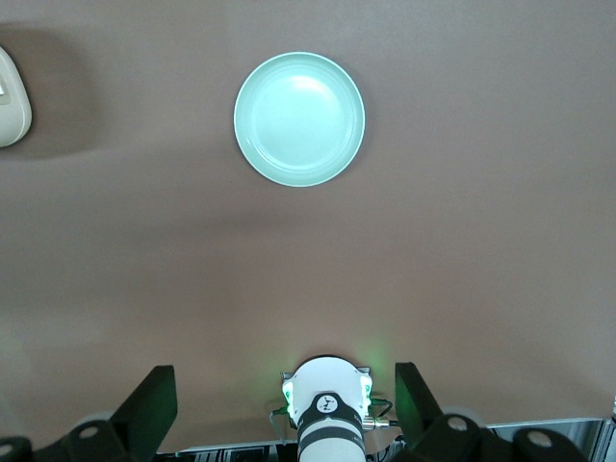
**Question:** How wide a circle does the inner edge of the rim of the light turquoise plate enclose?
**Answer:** ~182 millimetres

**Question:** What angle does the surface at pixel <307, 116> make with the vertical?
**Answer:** ~90 degrees

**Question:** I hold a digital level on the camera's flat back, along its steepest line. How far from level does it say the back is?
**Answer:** ~22 degrees

